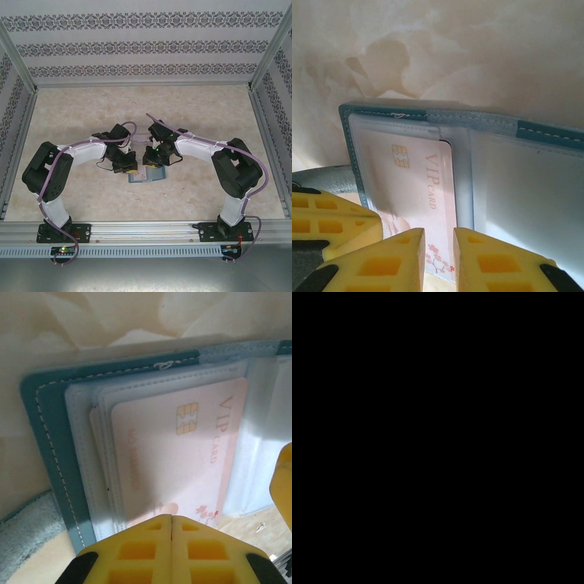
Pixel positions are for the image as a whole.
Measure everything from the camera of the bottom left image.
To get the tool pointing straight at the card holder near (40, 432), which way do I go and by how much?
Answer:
Left: 38mm, up: 44mm
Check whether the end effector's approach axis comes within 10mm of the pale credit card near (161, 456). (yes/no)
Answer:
No
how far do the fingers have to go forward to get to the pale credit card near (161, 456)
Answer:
7mm
